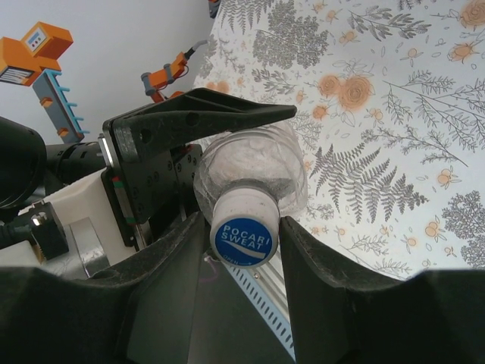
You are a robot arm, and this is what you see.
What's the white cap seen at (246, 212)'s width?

About 1.1 inches

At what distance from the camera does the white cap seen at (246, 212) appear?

About 4.8 inches

